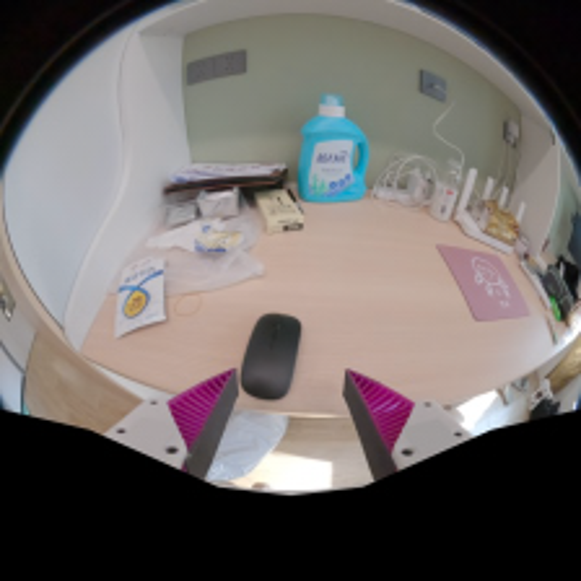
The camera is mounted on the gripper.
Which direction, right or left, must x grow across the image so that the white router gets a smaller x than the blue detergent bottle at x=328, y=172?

left

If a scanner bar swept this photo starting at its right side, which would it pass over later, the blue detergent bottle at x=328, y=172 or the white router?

the blue detergent bottle

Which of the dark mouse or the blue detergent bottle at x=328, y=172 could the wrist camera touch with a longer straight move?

the blue detergent bottle

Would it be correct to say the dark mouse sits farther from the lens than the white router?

no

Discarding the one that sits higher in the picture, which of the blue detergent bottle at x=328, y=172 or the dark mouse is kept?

the dark mouse

